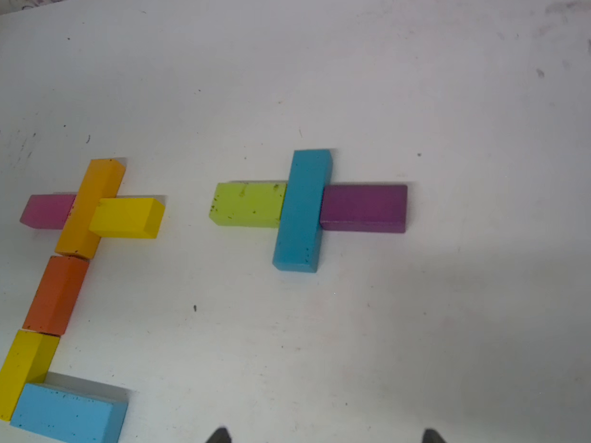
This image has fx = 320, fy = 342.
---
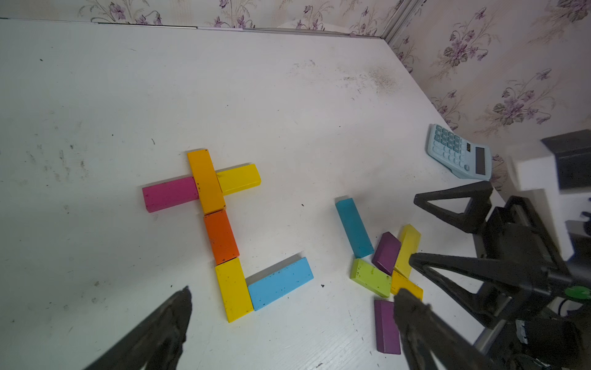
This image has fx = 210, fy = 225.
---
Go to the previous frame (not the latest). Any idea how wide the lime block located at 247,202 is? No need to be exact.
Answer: 0.03 m
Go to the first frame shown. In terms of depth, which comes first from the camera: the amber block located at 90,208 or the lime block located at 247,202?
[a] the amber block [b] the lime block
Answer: b
